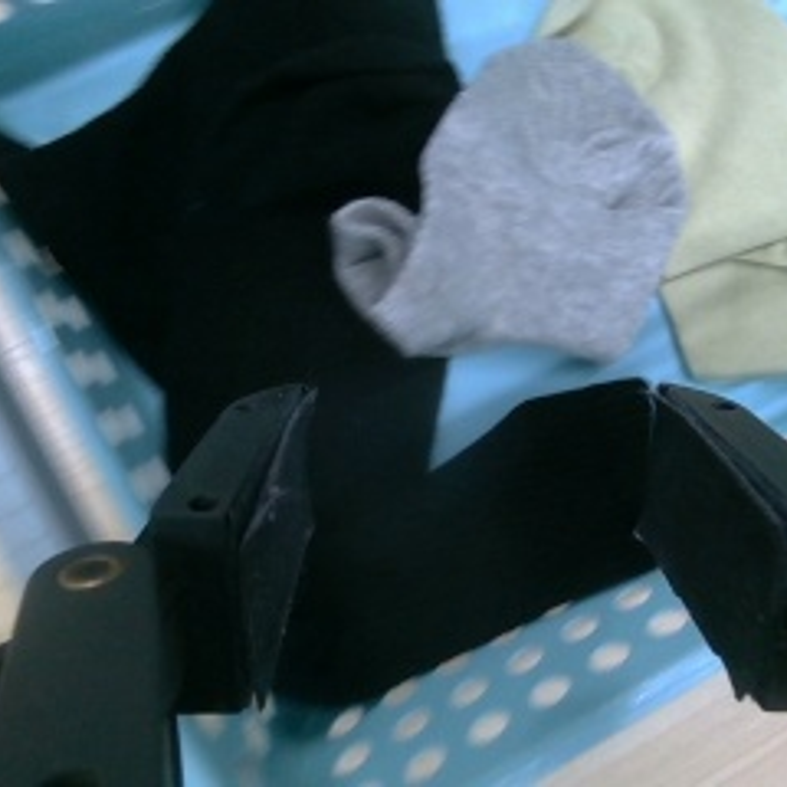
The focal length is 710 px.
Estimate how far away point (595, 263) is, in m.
0.192
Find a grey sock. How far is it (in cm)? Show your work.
Position in the image: (529, 257)
Endpoints: (434, 136), (634, 340)
Size in the image = √((634 − 434)² + (340 − 136)²) = 286 px
Actual size ≈ 8.0 cm
Distance = focal length × actual size ÷ size in the image = 710 × 8.0 ÷ 286 = 19.9 cm
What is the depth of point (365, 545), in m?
0.196
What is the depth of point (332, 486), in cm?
19.9
